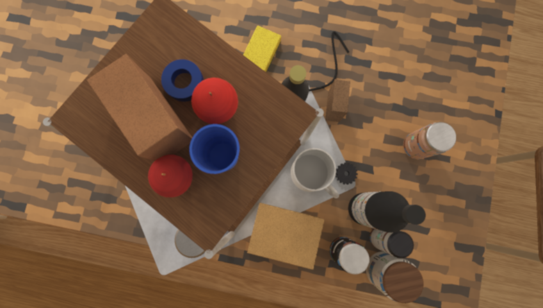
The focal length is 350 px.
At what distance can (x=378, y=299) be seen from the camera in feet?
5.391

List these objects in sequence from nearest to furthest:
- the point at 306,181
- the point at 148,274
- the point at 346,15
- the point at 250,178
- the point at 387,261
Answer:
the point at 250,178 → the point at 387,261 → the point at 306,181 → the point at 346,15 → the point at 148,274

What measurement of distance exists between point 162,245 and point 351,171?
480 millimetres

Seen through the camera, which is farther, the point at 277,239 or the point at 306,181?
the point at 306,181

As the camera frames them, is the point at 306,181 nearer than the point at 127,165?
No

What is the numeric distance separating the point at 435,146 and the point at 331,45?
35.9 cm

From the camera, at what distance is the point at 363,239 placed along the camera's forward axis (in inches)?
32.19

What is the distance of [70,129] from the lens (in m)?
0.544

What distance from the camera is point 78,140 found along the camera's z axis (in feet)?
1.776

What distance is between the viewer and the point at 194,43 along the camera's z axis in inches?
22.09

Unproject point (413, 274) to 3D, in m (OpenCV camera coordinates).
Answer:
(0.279, 0.237, 0.682)

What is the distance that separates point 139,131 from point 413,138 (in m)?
0.593

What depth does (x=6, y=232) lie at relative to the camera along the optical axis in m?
1.687

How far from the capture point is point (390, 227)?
2.018 feet

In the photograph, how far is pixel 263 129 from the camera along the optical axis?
54.3 cm

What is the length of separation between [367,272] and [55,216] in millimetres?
744

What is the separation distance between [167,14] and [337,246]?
1.824 feet

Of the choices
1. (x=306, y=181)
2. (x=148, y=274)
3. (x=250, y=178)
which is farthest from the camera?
(x=148, y=274)

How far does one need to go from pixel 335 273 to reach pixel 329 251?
0.051 meters

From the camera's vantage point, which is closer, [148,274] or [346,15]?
[346,15]

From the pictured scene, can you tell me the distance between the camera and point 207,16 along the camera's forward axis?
0.889 meters

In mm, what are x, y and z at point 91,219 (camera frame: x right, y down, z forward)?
(-427, 156, 825)

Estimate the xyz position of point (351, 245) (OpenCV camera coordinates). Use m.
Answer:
(0.161, 0.183, 0.696)
